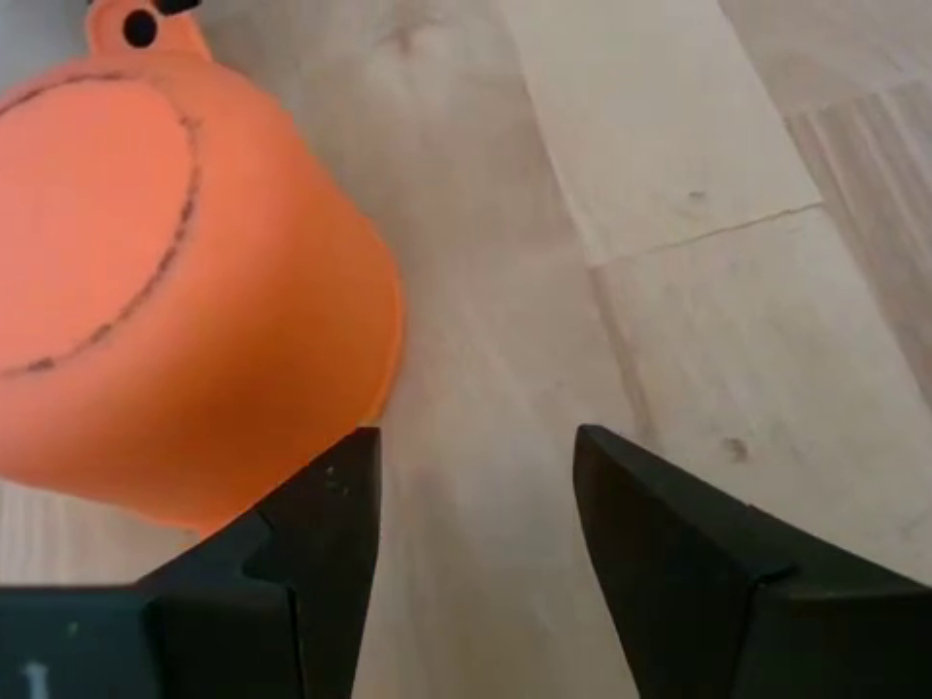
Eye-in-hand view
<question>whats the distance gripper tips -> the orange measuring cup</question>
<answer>roughly 6.0 cm</answer>
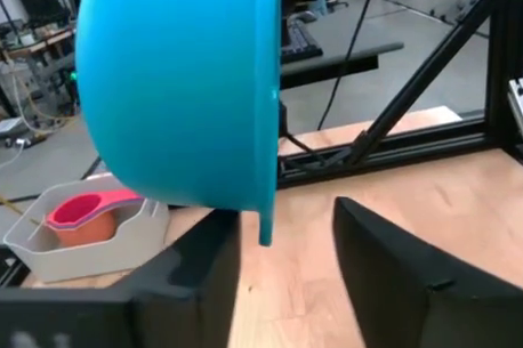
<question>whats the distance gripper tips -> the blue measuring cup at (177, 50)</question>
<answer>roughly 5.9 cm</answer>
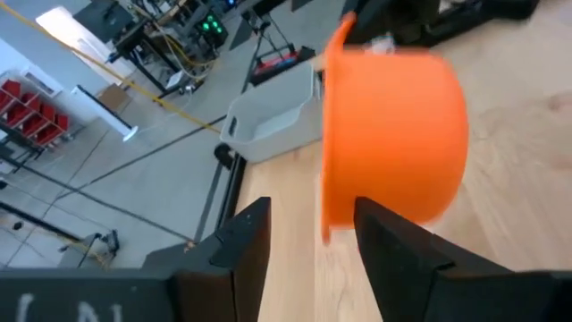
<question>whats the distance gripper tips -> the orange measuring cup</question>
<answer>roughly 4.3 cm</answer>
